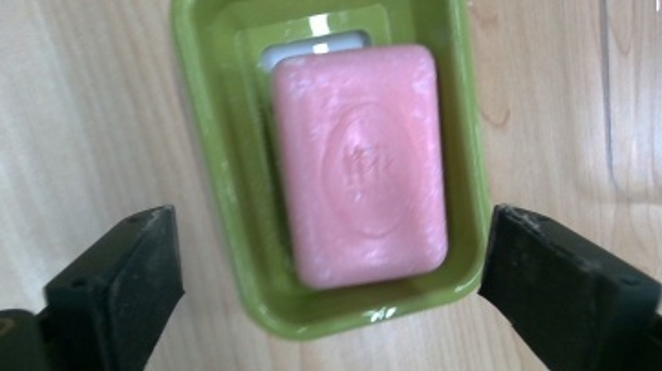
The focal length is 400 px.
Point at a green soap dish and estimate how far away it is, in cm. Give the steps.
Pixel: (229, 28)
Opposite edges: (209, 171), (478, 140)
Span in the image = √((478 - 209)² + (171 - 140)²) = 271 px
True span ≈ 9.1 cm
Distance from the camera = focal length · true span / span in the image = 400 · 9.1 / 271 = 13.4 cm
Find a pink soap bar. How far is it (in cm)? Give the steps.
Pixel: (355, 97)
Opposite edges: (350, 52), (377, 281)
Span in the image = √((377 - 350)² + (281 - 52)²) = 231 px
True span ≈ 7.5 cm
Distance from the camera = focal length · true span / span in the image = 400 · 7.5 / 231 = 13.0 cm
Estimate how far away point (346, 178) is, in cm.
12.6
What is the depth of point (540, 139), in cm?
17.6
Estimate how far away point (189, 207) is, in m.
0.163
